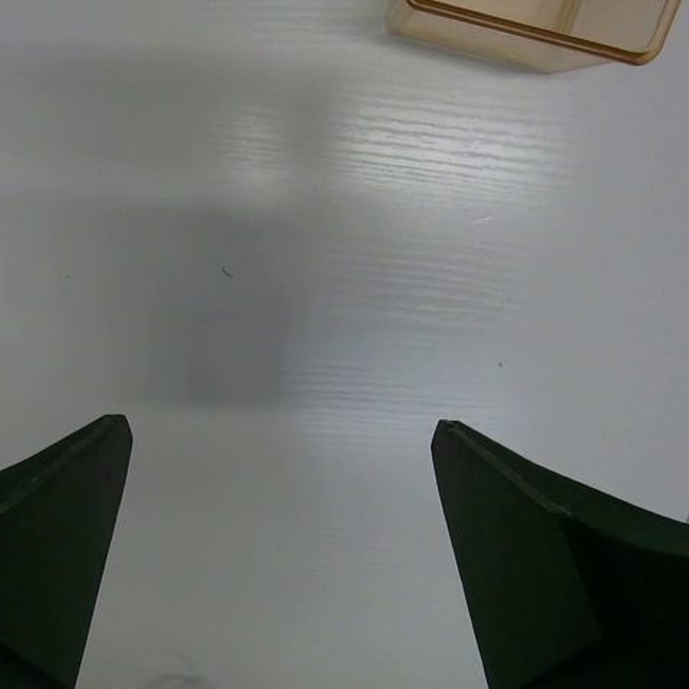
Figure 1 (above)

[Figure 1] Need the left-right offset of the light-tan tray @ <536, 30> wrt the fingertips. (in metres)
right 0.080
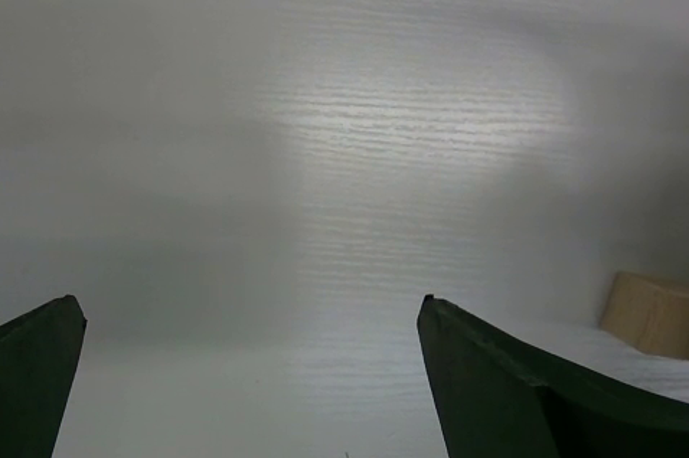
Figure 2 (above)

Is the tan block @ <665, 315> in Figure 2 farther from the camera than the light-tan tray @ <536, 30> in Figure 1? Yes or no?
yes
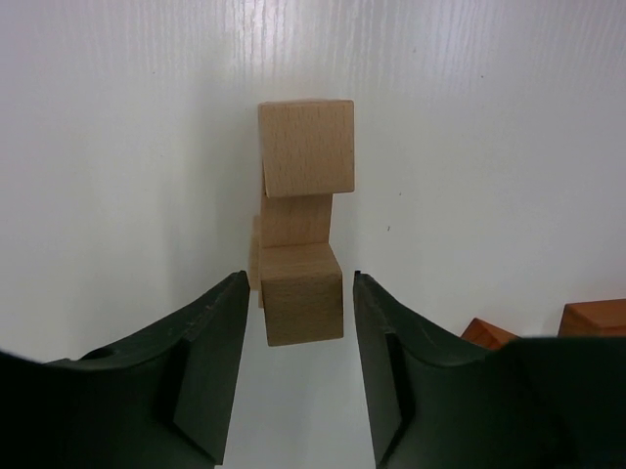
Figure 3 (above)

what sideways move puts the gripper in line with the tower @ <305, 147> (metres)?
right 0.003
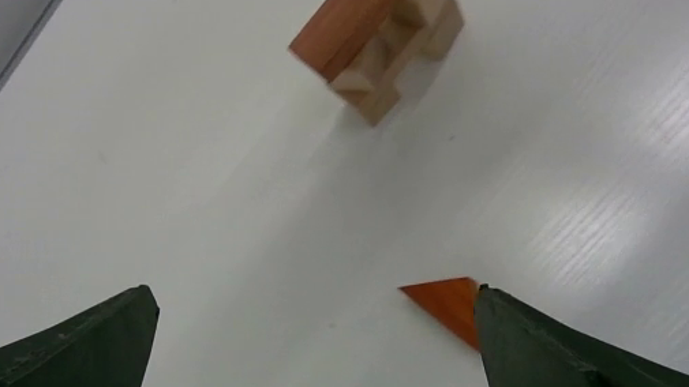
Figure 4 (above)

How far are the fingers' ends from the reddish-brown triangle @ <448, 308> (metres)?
0.162
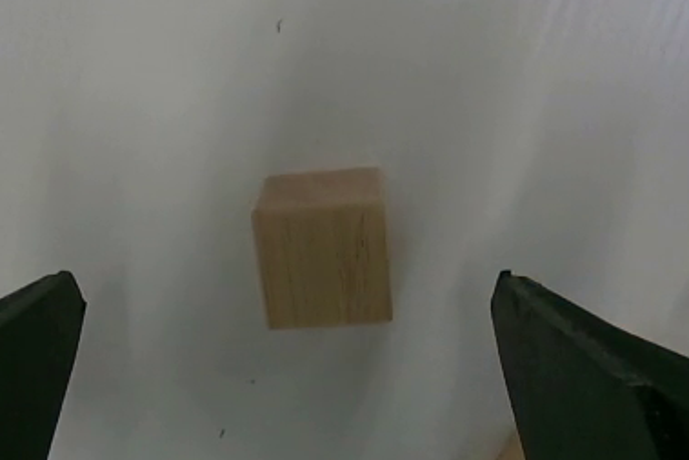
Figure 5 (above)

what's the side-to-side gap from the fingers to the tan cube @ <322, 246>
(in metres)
right 0.008
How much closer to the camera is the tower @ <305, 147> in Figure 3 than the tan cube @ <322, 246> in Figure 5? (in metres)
0.035
